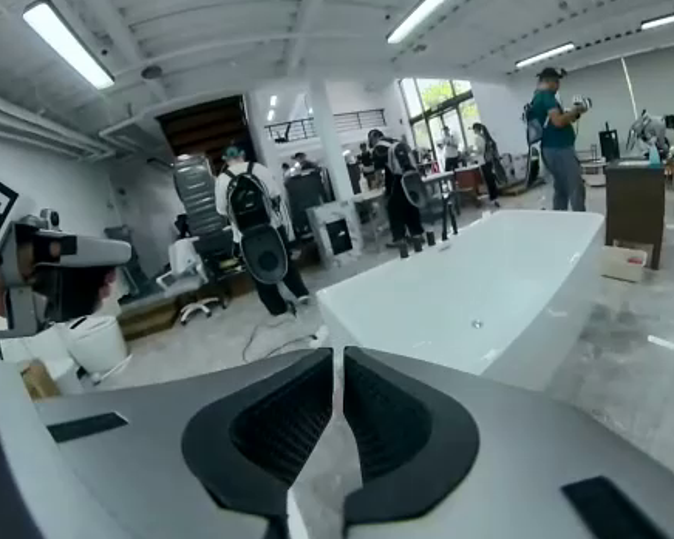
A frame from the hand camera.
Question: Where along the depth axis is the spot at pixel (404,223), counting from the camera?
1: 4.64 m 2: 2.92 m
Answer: 2

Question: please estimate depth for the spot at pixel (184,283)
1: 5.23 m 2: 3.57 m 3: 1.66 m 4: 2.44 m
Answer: 4

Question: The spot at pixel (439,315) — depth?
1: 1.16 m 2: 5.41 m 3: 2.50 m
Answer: 1

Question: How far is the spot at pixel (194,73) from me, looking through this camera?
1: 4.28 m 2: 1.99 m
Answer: 2

